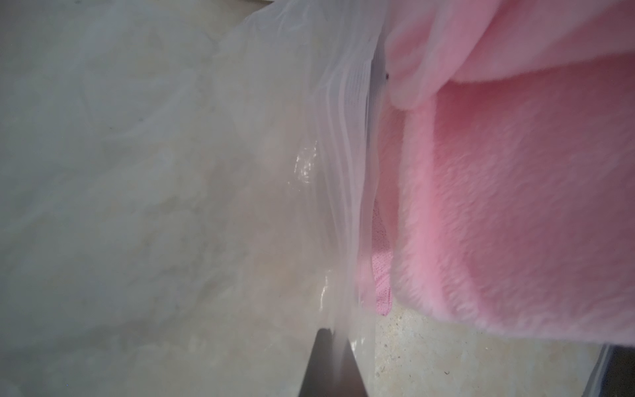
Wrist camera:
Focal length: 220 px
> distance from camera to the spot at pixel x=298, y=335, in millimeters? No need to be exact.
186
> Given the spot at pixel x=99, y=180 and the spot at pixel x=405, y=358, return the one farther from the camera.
spot at pixel x=405, y=358
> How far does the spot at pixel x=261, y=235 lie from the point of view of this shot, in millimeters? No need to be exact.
195
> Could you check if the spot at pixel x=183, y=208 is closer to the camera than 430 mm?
yep
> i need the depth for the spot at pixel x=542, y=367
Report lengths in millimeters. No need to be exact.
238
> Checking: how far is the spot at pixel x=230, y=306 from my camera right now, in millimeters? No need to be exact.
178
